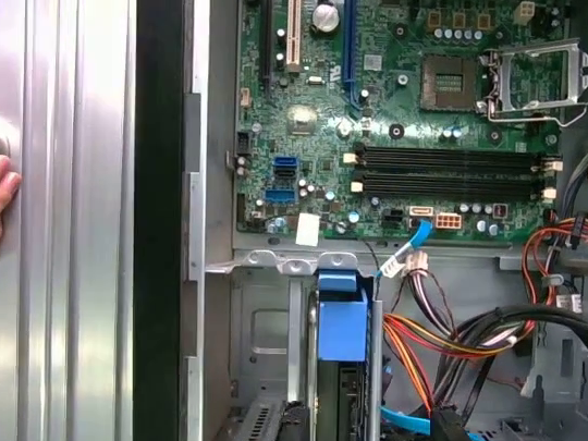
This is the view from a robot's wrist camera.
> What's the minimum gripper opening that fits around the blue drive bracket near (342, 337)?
2.1cm
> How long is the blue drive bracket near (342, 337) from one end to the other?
4.0cm
